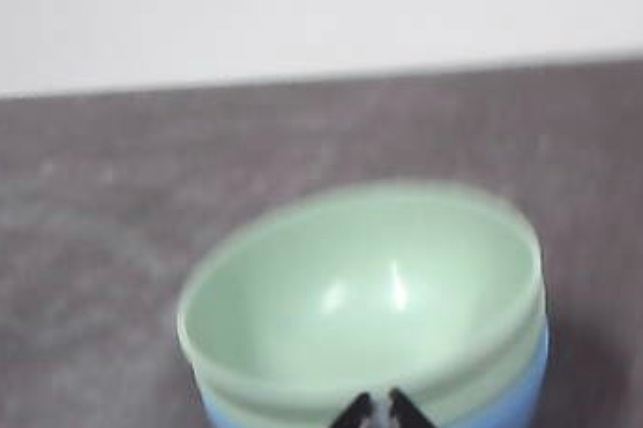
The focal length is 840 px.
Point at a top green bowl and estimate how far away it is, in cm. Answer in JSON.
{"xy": [357, 296], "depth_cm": 40.0}
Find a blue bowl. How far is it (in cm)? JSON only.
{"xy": [507, 412], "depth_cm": 29.0}
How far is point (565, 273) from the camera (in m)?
0.451
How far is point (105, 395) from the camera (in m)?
0.422
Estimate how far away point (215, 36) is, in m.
0.832
